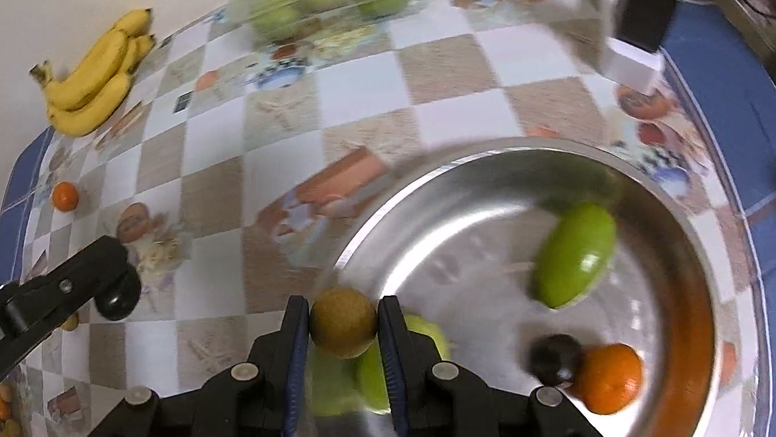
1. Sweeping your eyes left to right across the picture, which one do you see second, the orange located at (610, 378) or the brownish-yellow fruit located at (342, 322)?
the orange
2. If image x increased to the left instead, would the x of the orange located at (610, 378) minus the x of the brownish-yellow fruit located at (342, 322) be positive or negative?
negative
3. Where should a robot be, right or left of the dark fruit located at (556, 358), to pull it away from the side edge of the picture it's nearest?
left
